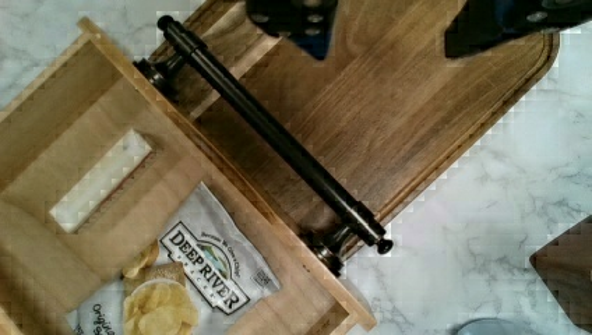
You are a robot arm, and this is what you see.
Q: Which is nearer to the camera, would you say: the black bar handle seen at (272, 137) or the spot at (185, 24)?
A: It's the black bar handle seen at (272, 137).
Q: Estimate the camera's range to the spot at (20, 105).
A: The camera is 38.8 cm from the spot at (20, 105).
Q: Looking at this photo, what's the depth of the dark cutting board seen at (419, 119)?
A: It's about 45.4 cm away.
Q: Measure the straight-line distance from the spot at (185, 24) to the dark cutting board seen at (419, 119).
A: 27.6 cm or so.
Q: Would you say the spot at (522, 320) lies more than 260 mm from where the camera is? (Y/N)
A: Y
